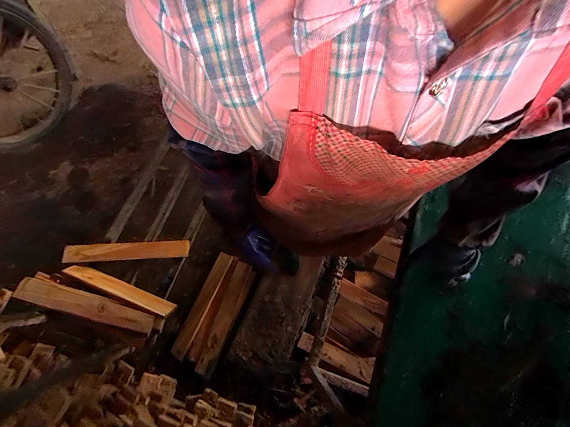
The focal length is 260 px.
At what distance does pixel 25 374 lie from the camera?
86.4 centimetres

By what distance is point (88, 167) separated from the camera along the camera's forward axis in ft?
4.985

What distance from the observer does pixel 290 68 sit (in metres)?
0.190

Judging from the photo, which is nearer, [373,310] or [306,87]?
[306,87]

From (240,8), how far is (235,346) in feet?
4.198

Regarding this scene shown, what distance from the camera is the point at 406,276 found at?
0.549 metres

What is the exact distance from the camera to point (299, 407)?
112.3 cm

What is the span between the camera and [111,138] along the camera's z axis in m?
1.583

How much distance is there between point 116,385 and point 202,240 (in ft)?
2.272

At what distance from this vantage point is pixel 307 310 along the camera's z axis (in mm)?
1267

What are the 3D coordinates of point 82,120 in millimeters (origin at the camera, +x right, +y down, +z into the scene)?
(-1314, -604, 1713)

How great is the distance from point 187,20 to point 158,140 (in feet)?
5.456

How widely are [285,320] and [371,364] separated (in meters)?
0.414

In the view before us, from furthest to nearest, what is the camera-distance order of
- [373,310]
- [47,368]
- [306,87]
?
[373,310]
[47,368]
[306,87]

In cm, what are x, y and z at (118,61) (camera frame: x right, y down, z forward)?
(-113.1, -103.9, 179.5)

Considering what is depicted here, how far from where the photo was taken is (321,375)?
3.210ft

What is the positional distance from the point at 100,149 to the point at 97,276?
2.761ft

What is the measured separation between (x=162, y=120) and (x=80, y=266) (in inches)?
37.66

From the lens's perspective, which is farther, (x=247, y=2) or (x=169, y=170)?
(x=169, y=170)

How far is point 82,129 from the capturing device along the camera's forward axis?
170.9 cm

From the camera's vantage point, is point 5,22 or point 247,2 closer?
point 247,2

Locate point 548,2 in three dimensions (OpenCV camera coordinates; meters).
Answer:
(0.120, -0.096, 0.120)

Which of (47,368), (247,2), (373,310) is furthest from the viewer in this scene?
(373,310)
